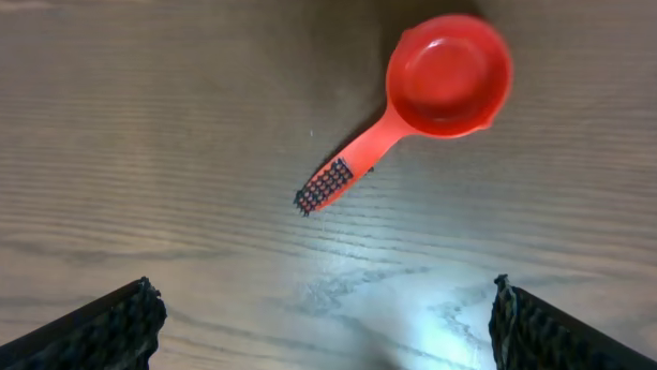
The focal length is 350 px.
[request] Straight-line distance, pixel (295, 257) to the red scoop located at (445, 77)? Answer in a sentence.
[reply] The straight-line distance between pixel (295, 257) and the red scoop located at (445, 77) is 15.8 cm.
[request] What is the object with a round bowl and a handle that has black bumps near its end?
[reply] It is a red measuring scoop.
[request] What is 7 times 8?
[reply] 56
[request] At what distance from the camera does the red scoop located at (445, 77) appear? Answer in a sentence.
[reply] The image puts the red scoop located at (445, 77) at a depth of 20.7 cm.
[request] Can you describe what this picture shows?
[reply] A red scoop with a black textured grip lies on a wood-grain surface, with two dark ridged gripper fingers at the lower corners.
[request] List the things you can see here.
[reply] Scoop, wood-grain surface, two gripper fingers
